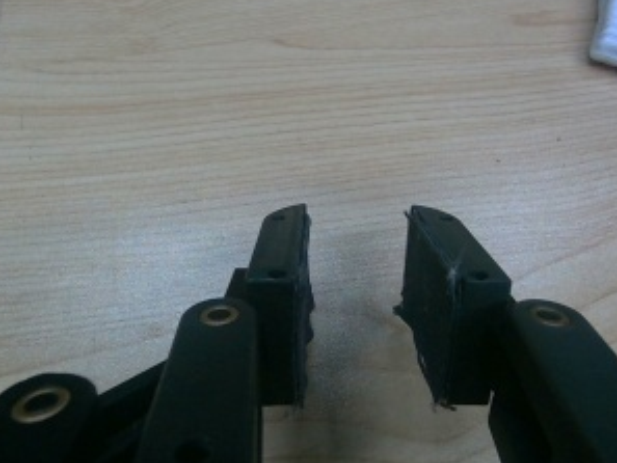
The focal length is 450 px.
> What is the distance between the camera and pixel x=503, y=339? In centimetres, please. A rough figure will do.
The depth is 7cm.
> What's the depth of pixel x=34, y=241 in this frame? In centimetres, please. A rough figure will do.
13cm, roughly.
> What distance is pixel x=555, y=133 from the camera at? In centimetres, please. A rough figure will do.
Looks like 15cm.
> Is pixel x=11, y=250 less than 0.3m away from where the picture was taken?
Yes
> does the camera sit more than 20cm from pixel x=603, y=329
No
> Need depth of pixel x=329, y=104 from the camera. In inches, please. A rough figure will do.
It's about 6in away.
